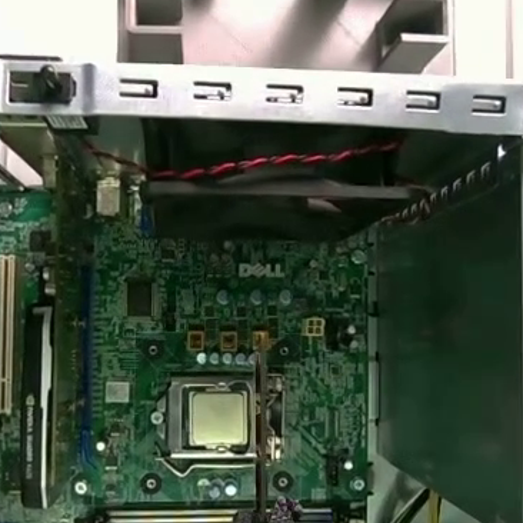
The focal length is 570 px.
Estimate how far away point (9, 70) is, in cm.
16.6
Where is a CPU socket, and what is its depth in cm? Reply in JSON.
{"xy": [209, 412], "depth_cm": 31.9}
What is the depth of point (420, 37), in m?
0.31
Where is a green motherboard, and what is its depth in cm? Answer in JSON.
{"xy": [102, 343], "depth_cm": 32.1}
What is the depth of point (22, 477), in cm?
24.7
